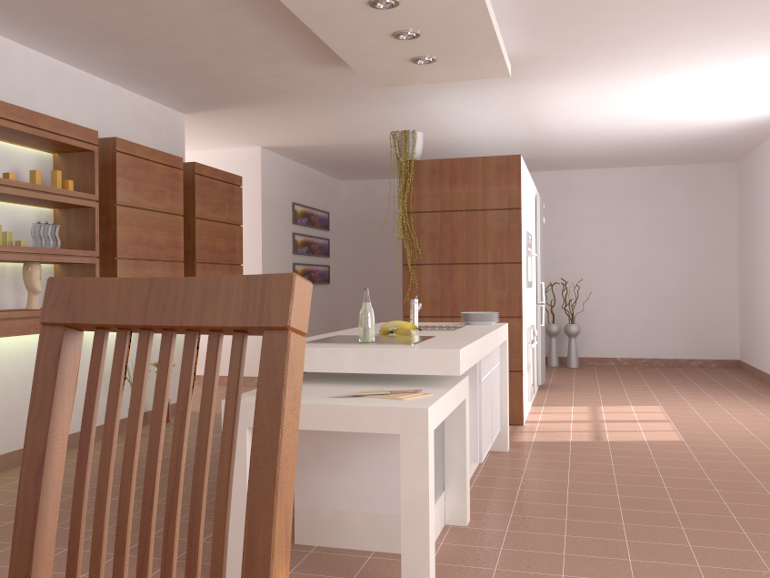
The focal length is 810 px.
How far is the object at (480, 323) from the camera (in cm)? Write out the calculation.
Edge pixels: (463, 323), (498, 322)
Physical span: about 22.1 cm
Span in the image = sqrt((498 - 463)^2 + (323 - 322)^2) = 35 px
Distance from the camera = focal length * physical span / span in the image = 810 * 22.1 / 35 = 511.5 cm
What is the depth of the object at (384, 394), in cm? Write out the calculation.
Edge pixels: (351, 394), (431, 394)
Physical span: about 29.1 cm
Span in the image = 431 - 351 = 80 px
Distance from the camera = focal length * physical span / span in the image = 810 * 29.1 / 80 = 294.6 cm
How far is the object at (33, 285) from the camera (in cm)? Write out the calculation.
Edge pixels: (31, 262), (32, 309)
Physical span: about 26.9 cm
Span in the image = sqrt((32 - 31)^2 + (309 - 262)^2) = 47 px
Distance from the camera = focal length * physical span / span in the image = 810 * 26.9 / 47 = 463.6 cm
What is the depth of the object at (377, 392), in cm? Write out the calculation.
Edge pixels: (333, 396), (422, 391)
Physical span: about 32.2 cm
Span in the image = sqrt((422 - 333)^2 + (396 - 391)^2) = 89 px
Distance from the camera = focal length * physical span / span in the image = 810 * 32.2 / 89 = 293.1 cm
